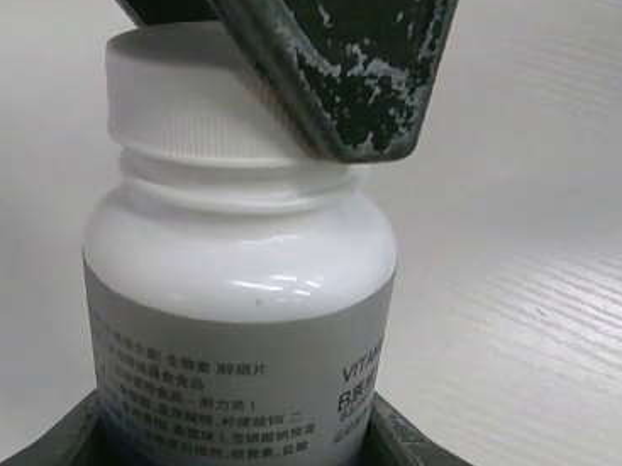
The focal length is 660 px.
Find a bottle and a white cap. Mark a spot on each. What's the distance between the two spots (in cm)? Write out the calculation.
Bottle: at (239, 256), depth ~ 9.0 cm
White cap: at (187, 99), depth ~ 8.4 cm
Offset in the image plane ~ 2.0 cm
Depth offset = 9.0 - 8.4 = 0.6 cm
Distance = sqrt(offset in the image plane**2 + depth offset**2) = sqrt(2.0**2 + 0.6**2) = 2.1 cm
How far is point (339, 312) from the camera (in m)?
0.094
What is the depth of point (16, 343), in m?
0.357
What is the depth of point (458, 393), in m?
0.308
